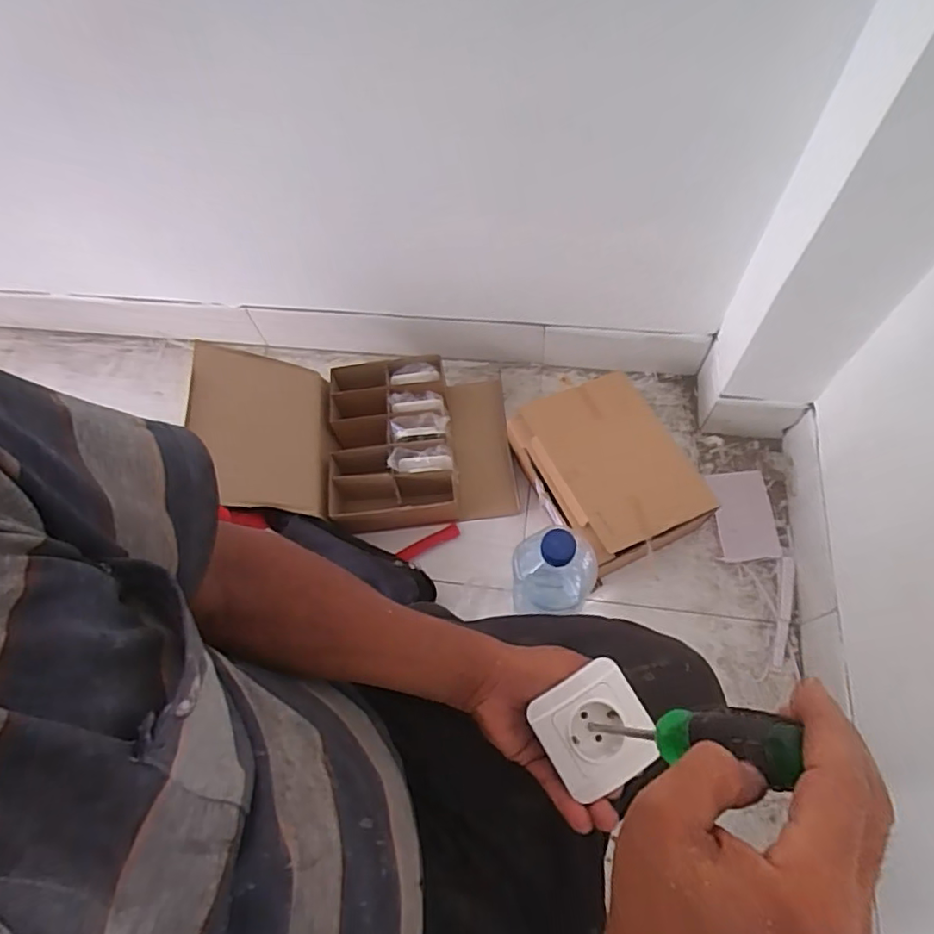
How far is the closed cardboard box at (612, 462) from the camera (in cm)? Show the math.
Endpoints: (551, 393), (666, 543)
True span ~ 27.4 cm
Apparent span = sqrt((666 - 551)**2 + (543 - 393)**2) = 189 px
Focal length ~ 570 px
Depth = focal length * true span / apparent span = 570 * 27.4 / 189 = 82.6 cm
